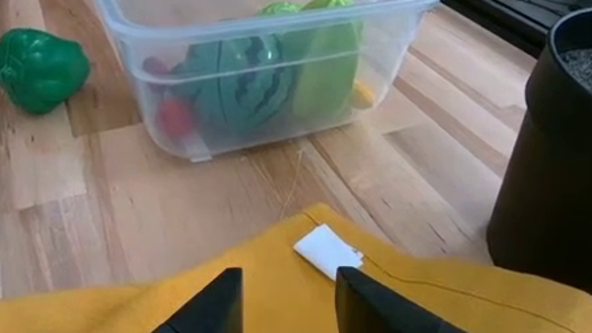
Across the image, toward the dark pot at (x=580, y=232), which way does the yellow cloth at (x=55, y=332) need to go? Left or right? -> right
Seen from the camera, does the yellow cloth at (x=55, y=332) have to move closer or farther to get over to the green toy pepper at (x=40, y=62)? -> farther
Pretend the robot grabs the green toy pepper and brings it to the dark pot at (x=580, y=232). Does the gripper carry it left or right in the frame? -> right
